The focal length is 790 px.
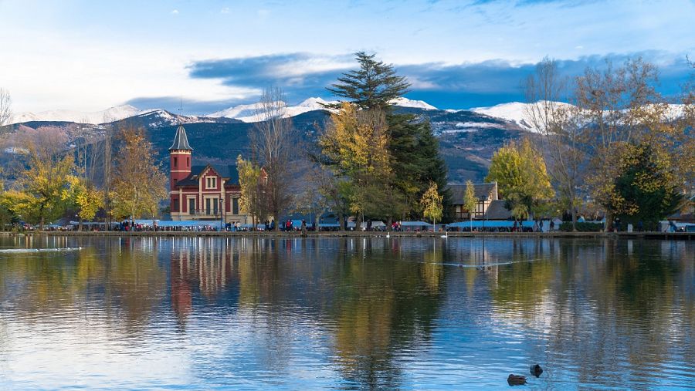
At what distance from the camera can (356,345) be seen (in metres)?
17.4

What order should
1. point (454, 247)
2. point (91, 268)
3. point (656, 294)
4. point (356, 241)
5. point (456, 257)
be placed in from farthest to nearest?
point (356, 241), point (454, 247), point (456, 257), point (91, 268), point (656, 294)

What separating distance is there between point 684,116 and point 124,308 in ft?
178

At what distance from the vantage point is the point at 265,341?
17.9 m

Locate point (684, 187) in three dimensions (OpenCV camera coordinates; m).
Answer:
(28.67, -0.66, 67.12)

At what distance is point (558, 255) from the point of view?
160ft

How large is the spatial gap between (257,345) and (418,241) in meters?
56.7

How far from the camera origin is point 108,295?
26531 mm

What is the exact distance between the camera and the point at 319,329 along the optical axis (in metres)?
19.5

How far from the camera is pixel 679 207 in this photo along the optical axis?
254ft

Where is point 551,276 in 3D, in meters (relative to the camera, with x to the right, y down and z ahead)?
(8.68, 3.45, 33.56)

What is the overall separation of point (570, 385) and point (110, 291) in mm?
18737

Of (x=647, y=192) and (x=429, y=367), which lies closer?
(x=429, y=367)

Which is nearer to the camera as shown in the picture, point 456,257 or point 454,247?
point 456,257

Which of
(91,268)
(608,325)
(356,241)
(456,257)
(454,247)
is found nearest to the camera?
(608,325)

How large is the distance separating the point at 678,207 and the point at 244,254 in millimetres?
47806

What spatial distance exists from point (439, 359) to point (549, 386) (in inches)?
107

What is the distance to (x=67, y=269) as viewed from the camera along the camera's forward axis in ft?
125

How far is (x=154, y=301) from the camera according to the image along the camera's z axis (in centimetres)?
2502

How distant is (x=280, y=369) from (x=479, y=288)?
1460 cm

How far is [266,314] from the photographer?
72.4ft

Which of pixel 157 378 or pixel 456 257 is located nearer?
pixel 157 378

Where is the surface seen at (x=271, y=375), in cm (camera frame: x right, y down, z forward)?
(-142, 336, 1476)
